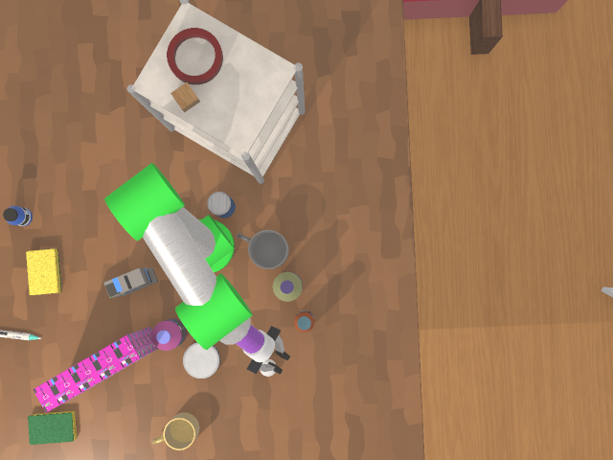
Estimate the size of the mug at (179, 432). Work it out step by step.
Actual size ≈ 8.7 cm
Edges: (168, 445), (194, 417)
Size in the image = √((194 − 168)² + (445 − 417)²) = 38 px
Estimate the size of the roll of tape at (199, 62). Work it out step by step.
Actual size ≈ 10.4 cm
Edges: (178, 34), (212, 79)
Size in the image = √((212 − 178)² + (79 − 34)²) = 56 px
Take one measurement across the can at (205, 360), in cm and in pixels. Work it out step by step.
Actual size ≈ 8.5 cm
Edges: (183, 360), (219, 360)
Size in the image = 219 − 183 = 36 px
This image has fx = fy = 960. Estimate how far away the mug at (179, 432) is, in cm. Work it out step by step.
Distance = focal length × actual size ÷ size in the image = 960 × 8.7 ÷ 38 = 219.8 cm
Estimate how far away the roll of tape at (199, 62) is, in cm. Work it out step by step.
Distance = focal length × actual size ÷ size in the image = 960 × 10.4 ÷ 56 = 178.3 cm
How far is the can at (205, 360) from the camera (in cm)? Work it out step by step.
Distance = focal length × actual size ÷ size in the image = 960 × 8.5 ÷ 36 = 226.7 cm
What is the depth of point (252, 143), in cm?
176.8
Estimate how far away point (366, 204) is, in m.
2.275
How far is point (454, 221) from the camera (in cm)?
298.6
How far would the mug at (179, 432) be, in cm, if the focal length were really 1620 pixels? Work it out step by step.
Distance = focal length × actual size ÷ size in the image = 1620 × 8.7 ÷ 38 = 370.9 cm
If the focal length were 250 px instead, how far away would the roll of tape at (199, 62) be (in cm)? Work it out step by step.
Distance = focal length × actual size ÷ size in the image = 250 × 10.4 ÷ 56 = 46.4 cm
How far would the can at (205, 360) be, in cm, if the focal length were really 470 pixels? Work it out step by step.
Distance = focal length × actual size ÷ size in the image = 470 × 8.5 ÷ 36 = 111.0 cm
